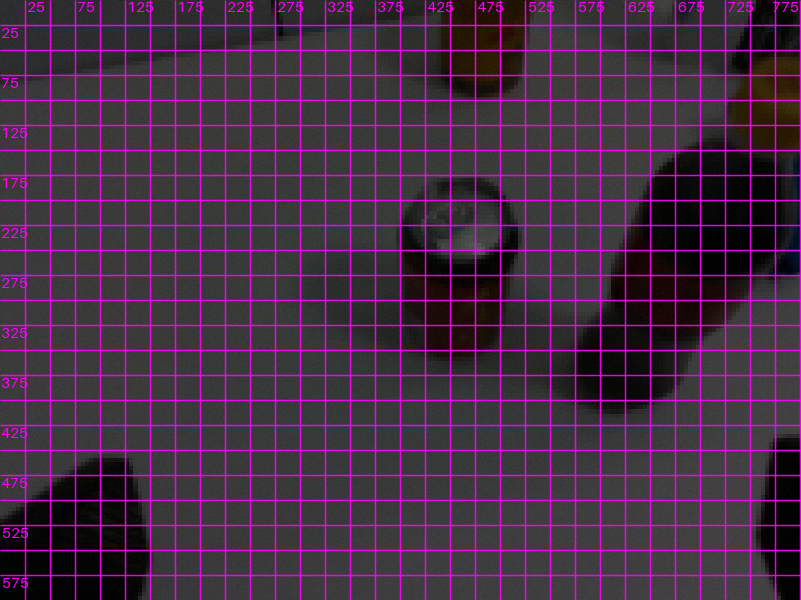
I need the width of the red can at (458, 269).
I'd put it at 5.7 cm.
